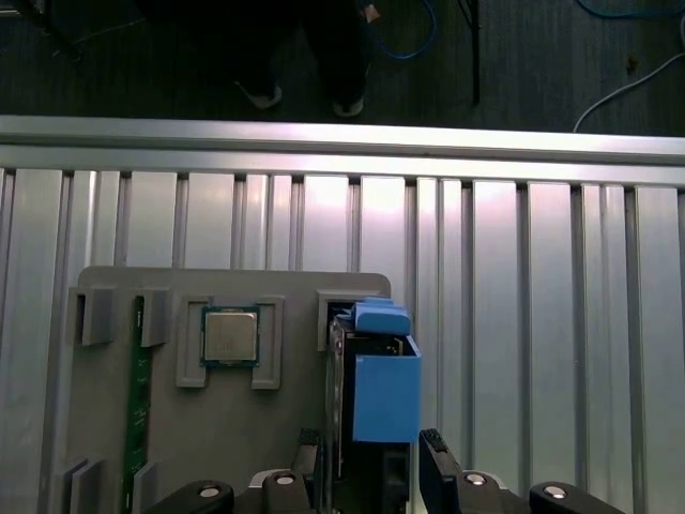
Query: Looking at the picture, what's the actual width of the processor chip at (229,327) (millimeters)? Answer in JSON.
Result: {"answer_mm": 34}
Query: How far does the processor chip at (229,327) lie from the point of view of this shot (millimeters)? Answer in JSON.
Result: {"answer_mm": 265}
